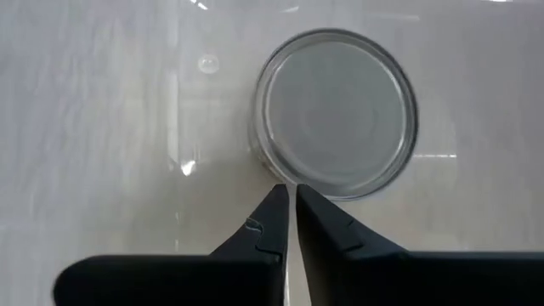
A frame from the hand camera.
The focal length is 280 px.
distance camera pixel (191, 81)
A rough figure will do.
about 0.16 meters
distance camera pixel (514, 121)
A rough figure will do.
about 0.20 meters
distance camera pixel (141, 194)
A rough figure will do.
about 0.15 meters
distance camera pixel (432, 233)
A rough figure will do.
about 0.18 meters
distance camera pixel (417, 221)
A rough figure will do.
about 0.17 meters
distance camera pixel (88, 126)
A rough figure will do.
about 0.15 meters
